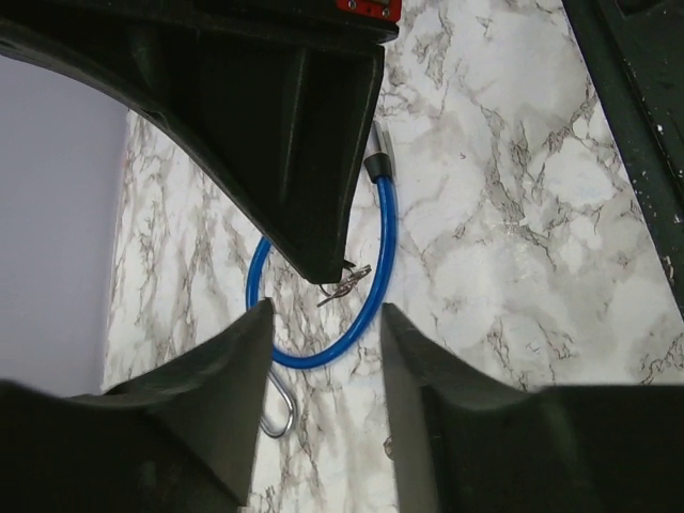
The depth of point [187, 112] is 111 millimeters.
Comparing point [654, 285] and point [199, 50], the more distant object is point [654, 285].
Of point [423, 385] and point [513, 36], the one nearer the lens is point [423, 385].
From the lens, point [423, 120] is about 398 millimeters away.
